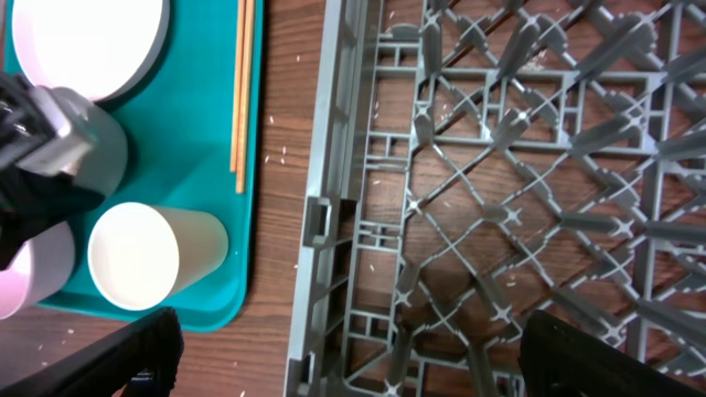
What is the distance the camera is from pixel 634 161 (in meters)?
0.25

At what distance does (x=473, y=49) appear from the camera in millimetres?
277

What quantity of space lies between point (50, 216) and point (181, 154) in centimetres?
12.3

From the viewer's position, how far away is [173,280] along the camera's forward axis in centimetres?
24.8

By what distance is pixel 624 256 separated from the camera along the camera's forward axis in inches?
9.35

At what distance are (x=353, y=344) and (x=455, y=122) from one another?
0.20 meters

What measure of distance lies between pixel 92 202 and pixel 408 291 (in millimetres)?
267

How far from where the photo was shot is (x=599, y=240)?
0.25m

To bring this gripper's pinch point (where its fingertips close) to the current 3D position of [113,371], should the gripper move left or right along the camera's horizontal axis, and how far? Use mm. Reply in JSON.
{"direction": "left", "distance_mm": 46}

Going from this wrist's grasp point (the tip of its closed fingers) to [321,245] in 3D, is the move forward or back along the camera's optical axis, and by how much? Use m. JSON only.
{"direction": "forward", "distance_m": 0.120}

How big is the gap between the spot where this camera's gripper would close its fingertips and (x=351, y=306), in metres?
0.20

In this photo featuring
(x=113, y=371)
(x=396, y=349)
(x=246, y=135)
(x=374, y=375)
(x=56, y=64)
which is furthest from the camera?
(x=56, y=64)

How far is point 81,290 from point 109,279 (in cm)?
15.9

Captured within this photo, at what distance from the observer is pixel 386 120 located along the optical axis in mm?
296

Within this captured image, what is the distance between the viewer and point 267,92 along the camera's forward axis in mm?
327

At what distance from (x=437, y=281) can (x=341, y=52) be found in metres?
0.18

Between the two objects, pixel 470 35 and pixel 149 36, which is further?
pixel 149 36

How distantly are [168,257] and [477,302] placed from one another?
23.0 cm

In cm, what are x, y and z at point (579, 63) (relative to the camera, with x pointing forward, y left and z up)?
(24.5, -15.8, 9.2)

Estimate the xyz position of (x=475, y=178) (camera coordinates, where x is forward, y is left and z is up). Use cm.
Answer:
(27.9, -9.8, 1.5)

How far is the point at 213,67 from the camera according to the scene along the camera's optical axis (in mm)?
339

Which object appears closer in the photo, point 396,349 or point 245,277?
point 396,349

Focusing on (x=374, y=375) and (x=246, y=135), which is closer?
(x=374, y=375)

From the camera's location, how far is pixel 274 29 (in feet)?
1.07

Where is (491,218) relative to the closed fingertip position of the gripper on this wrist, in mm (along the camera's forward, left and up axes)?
(127, -88, 21)

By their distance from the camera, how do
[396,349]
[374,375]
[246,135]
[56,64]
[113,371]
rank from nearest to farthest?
[113,371] → [396,349] → [374,375] → [246,135] → [56,64]

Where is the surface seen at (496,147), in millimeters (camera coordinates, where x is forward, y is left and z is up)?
(259, -107, 36)
